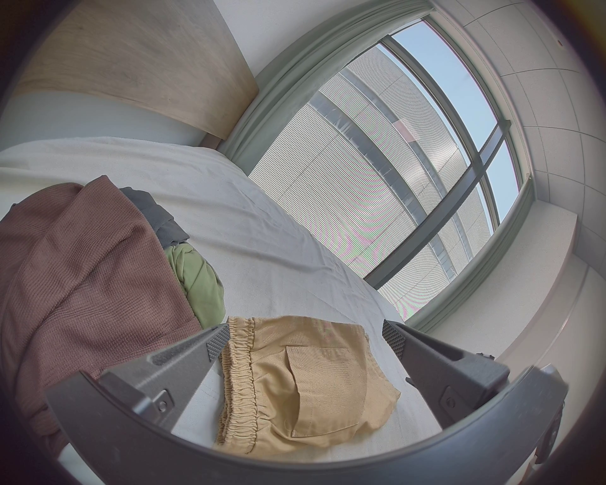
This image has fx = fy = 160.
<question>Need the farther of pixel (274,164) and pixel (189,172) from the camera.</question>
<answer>pixel (274,164)</answer>
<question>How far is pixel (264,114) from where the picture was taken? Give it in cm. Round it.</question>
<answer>81 centimeters from the camera.</answer>
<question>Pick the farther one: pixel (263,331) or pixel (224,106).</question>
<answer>Pixel (224,106) sits farther back.</answer>
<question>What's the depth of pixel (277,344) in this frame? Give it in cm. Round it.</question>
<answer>That's 19 centimeters.</answer>
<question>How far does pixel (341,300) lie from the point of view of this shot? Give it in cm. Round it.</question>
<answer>60 centimeters from the camera.</answer>
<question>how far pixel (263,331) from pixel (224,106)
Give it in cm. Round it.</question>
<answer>It comes to 99 centimeters.</answer>
